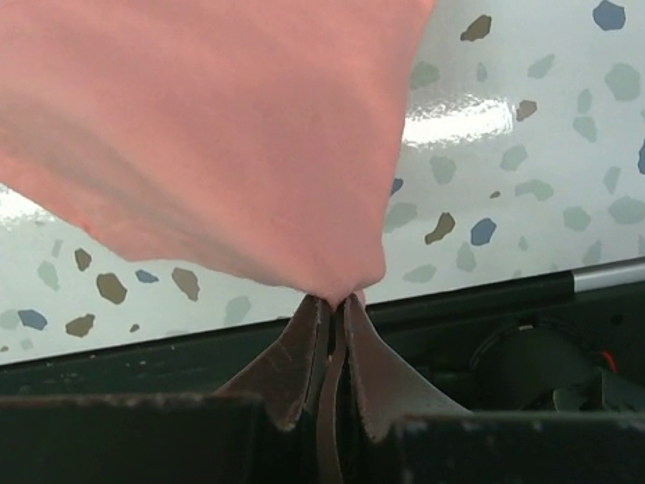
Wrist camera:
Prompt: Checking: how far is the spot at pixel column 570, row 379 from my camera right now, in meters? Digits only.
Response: 0.247

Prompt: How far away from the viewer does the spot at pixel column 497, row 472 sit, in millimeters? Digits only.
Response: 31

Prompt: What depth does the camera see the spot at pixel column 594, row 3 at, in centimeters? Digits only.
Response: 23.8

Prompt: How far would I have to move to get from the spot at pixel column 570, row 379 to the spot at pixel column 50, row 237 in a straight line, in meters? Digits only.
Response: 0.265

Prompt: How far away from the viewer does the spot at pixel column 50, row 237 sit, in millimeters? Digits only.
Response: 283

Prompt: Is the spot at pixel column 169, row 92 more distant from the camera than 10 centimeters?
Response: Yep.

